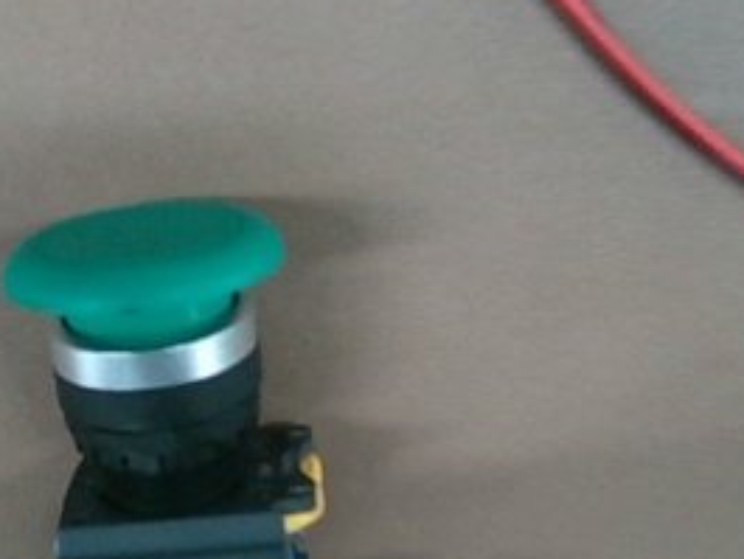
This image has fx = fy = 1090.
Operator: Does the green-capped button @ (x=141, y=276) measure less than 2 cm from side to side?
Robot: No
